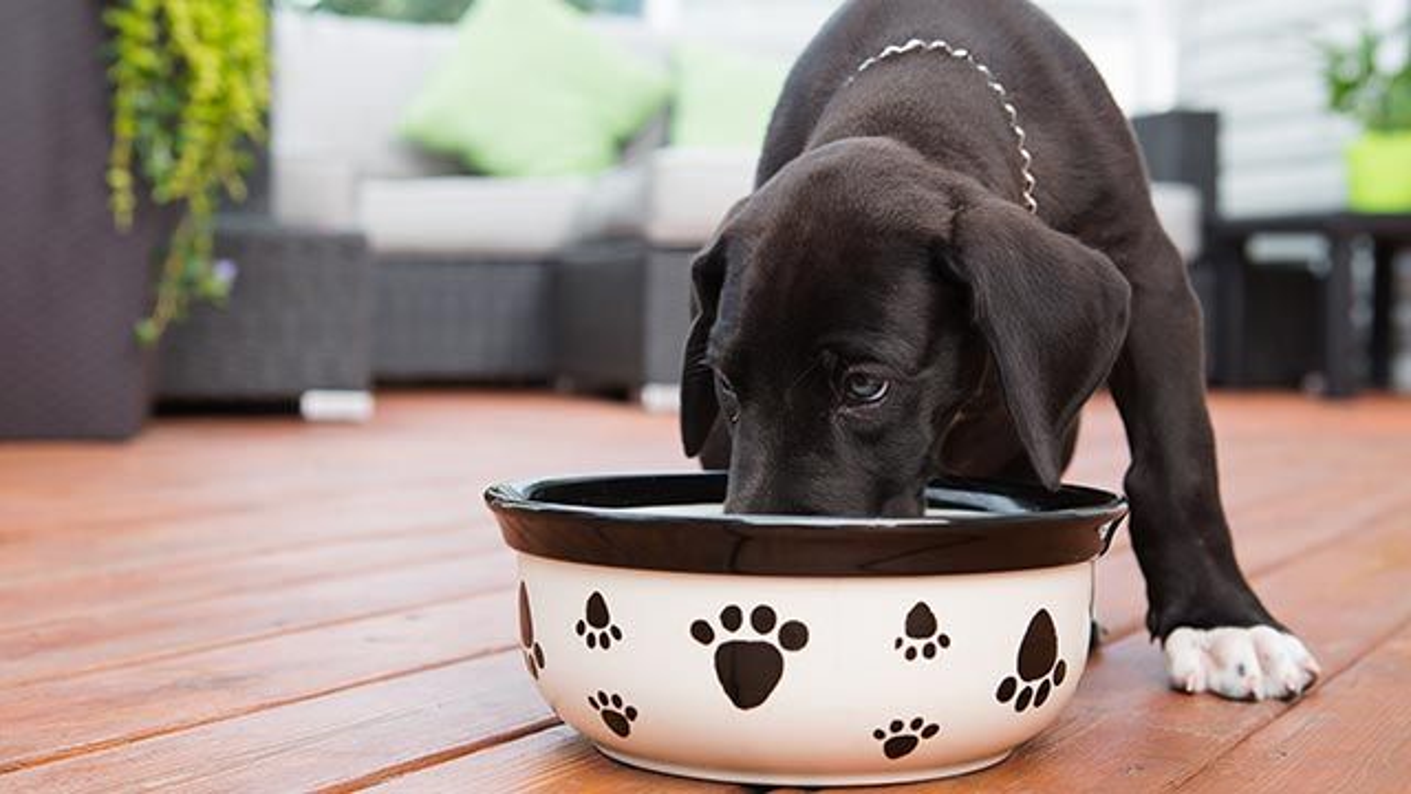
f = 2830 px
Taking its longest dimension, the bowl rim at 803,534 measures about 19.5cm.
